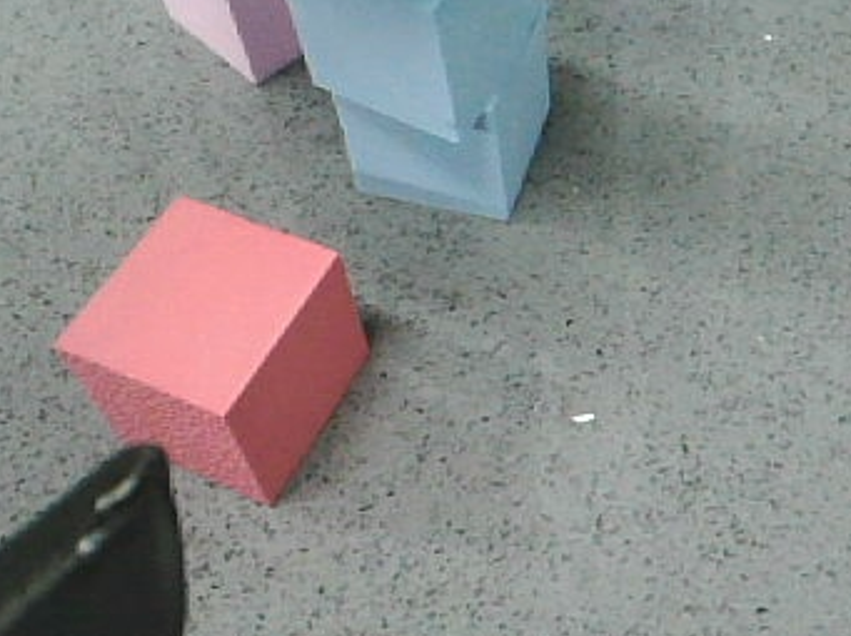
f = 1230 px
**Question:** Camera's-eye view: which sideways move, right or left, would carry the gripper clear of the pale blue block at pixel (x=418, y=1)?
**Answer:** right

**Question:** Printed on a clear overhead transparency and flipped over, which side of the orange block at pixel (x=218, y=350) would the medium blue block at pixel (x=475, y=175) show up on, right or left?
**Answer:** left

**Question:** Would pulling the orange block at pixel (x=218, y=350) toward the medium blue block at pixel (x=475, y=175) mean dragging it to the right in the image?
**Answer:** yes

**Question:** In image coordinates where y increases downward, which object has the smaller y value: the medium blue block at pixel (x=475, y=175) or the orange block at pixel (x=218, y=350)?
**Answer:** the medium blue block

